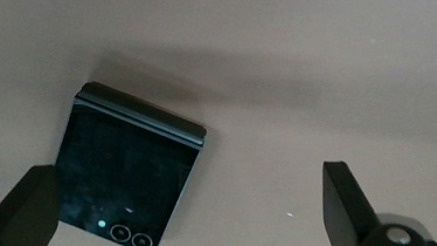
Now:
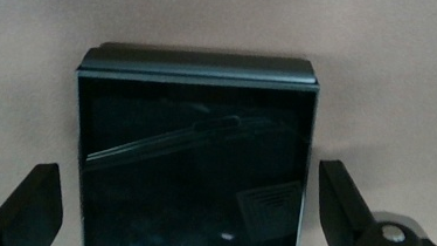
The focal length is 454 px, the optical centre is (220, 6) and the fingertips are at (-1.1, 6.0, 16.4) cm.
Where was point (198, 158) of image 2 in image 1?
[126, 163]
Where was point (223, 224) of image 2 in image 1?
[128, 202]
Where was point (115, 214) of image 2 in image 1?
[70, 179]
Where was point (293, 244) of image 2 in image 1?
[164, 226]
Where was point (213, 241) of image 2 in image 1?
[120, 210]
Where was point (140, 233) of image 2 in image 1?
[81, 193]
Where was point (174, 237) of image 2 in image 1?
[99, 201]
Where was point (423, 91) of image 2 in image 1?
[264, 166]
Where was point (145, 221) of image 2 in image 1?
[86, 187]
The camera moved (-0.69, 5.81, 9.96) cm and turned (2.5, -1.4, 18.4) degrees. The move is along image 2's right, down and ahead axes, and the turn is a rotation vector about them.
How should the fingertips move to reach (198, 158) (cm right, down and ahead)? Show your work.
Same point in image 1: (126, 163)
Lens distortion: small
With the camera's turn undone = (126, 163) rotated by (-2.5, 1.4, -18.4) degrees = (194, 205)
Shift in y = 205 - 158 = 47 px
Pixels from centre = 205 - 6 = 199 px
Depth = (focal length * move down - pixels from centre * move ahead) / shift = (454 * 5.81 - 199 * 9.96) / 47 = (2637.74 - 1982.04) / 47 = 655.7 / 47 = 14.0 cm
Right of the camera = (x - centre x) * depth / focal length = (198 - 220) * 14.0 / 454 = -0.7 cm
Down from the camera = (y - centre y) * depth / focal length = (158 - 6) * 14.0 / 454 = 4.7 cm
From the fingertips = (right, down, depth) - fingertips = (-0.7, 4.7, 14.0) - (-1.1, 6.0, 16.4) = (0.4, -1.3, -2.4) cm
Between the fingers? maybe
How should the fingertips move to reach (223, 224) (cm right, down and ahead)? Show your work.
Same point in image 1: (128, 202)
Lens distortion: small
With the camera's turn undone = (128, 202) rotated by (-2.5, 1.4, -18.4) degrees = (208, 243)
Shift in y = 243 - 224 = 19 px
Pixels from centre = 243 - 6 = 237 px
Depth = (focal length * move down - pixels from centre * move ahead) / shift = (454 * 5.81 - 237 * 9.96) / 19 = (2637.74 - 2360.52) / 19 = 277.22 / 19 = 14.6 cm
Right of the camera = (x - centre x) * depth / focal length = (223 - 220) * 14.6 / 454 = 0.1 cm
Down from the camera = (y - centre y) * depth / focal length = (224 - 6) * 14.6 / 454 = 7.0 cm
From the fingertips = (right, down, depth) - fingertips = (0.1, 7.0, 14.6) - (-1.1, 6.0, 16.4) = (1.2, 1.0, -1.8) cm
Between the fingers? yes
